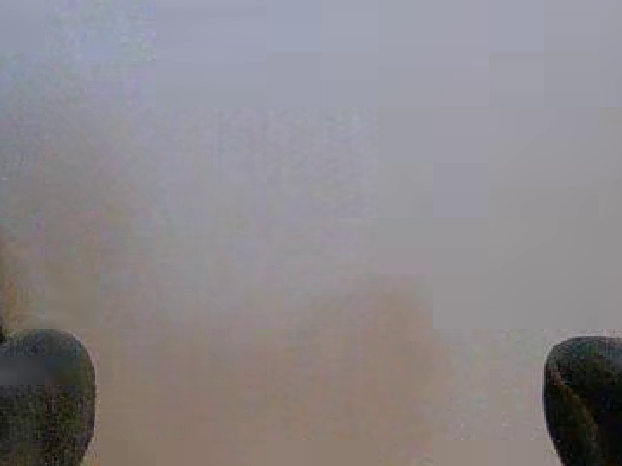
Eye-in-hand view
<question>Is pixel 414,305 at less than 100 centimeters from the camera?</question>
<answer>Yes</answer>
<question>How far does pixel 66,23 lie from the point of view of this shot?</question>
<answer>About 51.9 centimeters</answer>
<question>Guess how far pixel 127,21 is from the lens.</question>
<answer>About 50.8 centimeters</answer>
<question>Pixel 64,425 or pixel 321,148, which one's closer?</question>
<answer>Pixel 64,425</answer>
<question>How do pixel 596,26 and pixel 259,203 compare, which is closer to the camera?</question>
<answer>Pixel 596,26</answer>
<question>Estimate the true distance between pixel 64,425 and pixel 259,203.</question>
<answer>About 49.2 centimeters</answer>
<question>Kindly provide the distance between pixel 127,21 and pixel 414,305.</question>
<answer>About 31.6 centimeters</answer>
